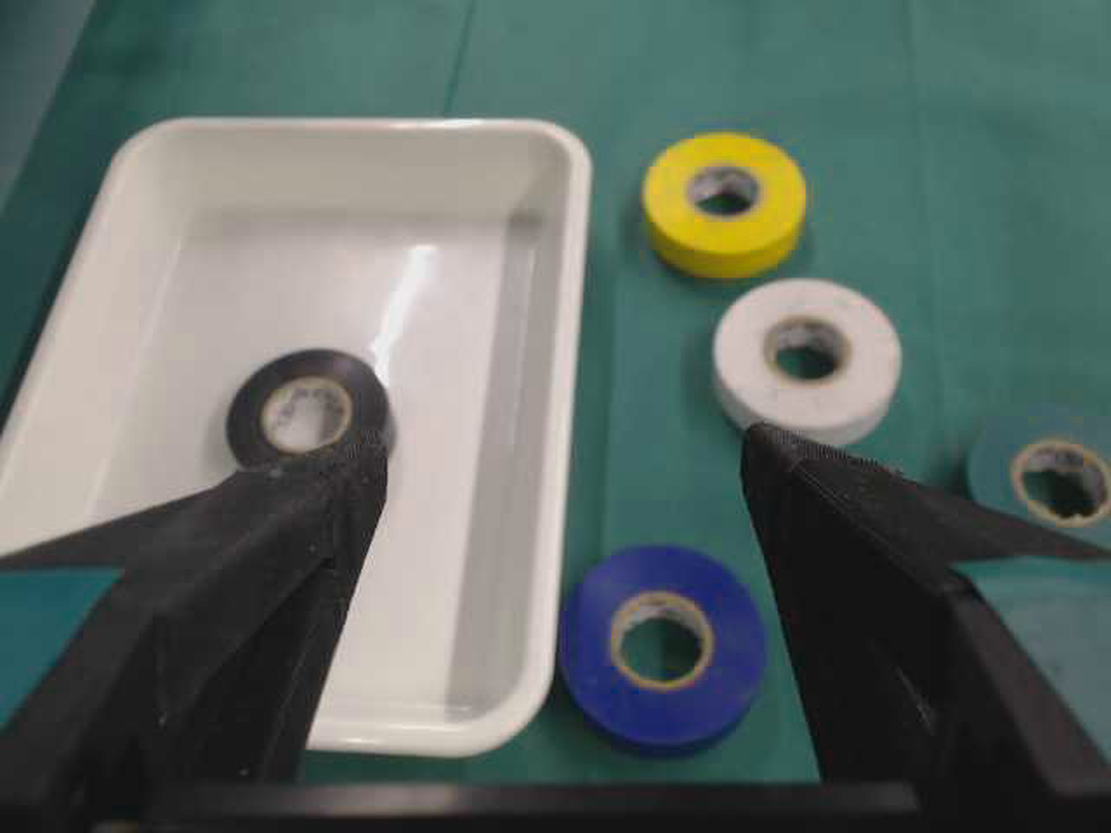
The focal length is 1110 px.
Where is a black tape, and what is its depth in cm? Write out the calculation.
Position in the image: (349, 400)
Edges: (227, 417), (384, 390)
Apparent size = sqrt((384 - 227)^2 + (417 - 390)^2) = 159 px
Physical size ≈ 6.5 cm
Distance from the camera = focal length * physical size / apparent size = 1110 * 6.5 / 159 = 45.4 cm
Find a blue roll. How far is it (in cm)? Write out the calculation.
Position in the image: (646, 582)
Edges: (588, 574), (737, 722)
Apparent size = sqrt((737 - 588)^2 + (722 - 574)^2) = 210 px
Physical size ≈ 7.5 cm
Distance from the camera = focal length * physical size / apparent size = 1110 * 7.5 / 210 = 39.6 cm
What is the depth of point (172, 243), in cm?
54.0
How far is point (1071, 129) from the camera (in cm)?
54.4
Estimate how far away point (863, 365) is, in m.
0.455
